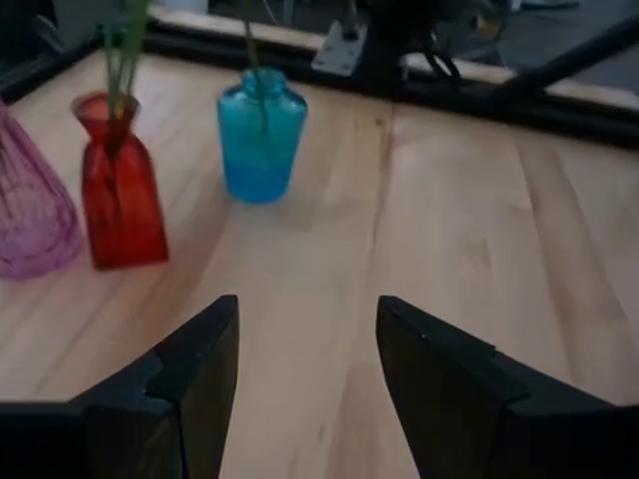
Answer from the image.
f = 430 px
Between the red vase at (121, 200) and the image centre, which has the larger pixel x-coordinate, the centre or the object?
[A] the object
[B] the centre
B
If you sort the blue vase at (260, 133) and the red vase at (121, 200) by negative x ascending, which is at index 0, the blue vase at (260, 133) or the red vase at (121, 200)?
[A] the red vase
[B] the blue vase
B
